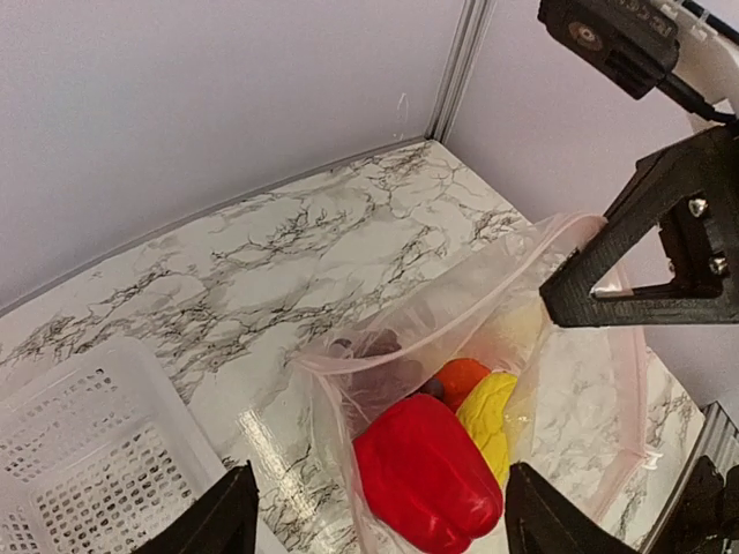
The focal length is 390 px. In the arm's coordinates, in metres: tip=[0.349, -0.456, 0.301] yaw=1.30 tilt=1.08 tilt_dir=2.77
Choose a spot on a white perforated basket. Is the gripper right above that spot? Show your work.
White perforated basket: pixel (106, 456)
Where the gripper would land: (327, 522)
Gap right in the picture ≈ -0.231 m
Gap up in the picture ≈ 0.033 m
Picture right, in the arm's axes = (cos(yaw), sin(yaw)) = (cos(1.30), sin(1.30)) = (0.267, 0.964)
Picture up, in the arm's axes = (-sin(yaw), cos(yaw)) = (-0.964, 0.267)
Move = gap right × picture right + gap up × picture up = -0.231 × (0.267, 0.964) + 0.033 × (-0.964, 0.267) = (-0.093, -0.214) m
Target = tip + move = (0.349, -0.456) + (-0.093, -0.214) = (0.256, -0.670) m
Distance to move = √((-0.093)² + (-0.214)²) = 0.233 m
Lined up (within 0.02 m)? 0.233 ≥ 0.02, so no
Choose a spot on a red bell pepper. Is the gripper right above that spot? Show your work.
Red bell pepper: pixel (430, 485)
Where the gripper would land: (327, 522)
Gap right in the picture ≈ 0.038 m
Gap up in the picture ≈ 0.012 m
Picture right, in the arm's axes = (cos(yaw), sin(yaw)) = (cos(1.30), sin(1.30)) = (0.267, 0.964)
Picture up, in the arm's axes = (-sin(yaw), cos(yaw)) = (-0.964, 0.267)
Move = gap right × picture right + gap up × picture up = 0.038 × (0.267, 0.964) + 0.012 × (-0.964, 0.267) = (-0.001, 0.040) m
Target = tip + move = (0.349, -0.456) + (-0.001, 0.040) = (0.348, -0.416) m
Distance to move = √((-0.001)² + 0.040²) = 0.040 m
Lined up (within 0.02 m)? 0.040 ≥ 0.02, so no
